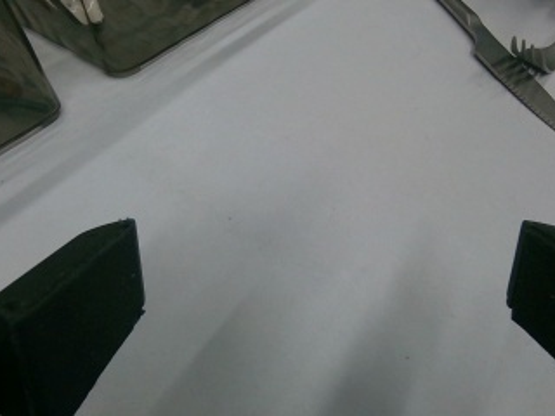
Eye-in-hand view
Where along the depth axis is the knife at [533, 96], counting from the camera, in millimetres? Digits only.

201

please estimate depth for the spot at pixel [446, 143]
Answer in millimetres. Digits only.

178

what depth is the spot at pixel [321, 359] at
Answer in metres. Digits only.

0.12

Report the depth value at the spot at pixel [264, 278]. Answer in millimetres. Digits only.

134

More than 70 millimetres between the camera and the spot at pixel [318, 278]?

yes

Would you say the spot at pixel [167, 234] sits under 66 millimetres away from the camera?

no

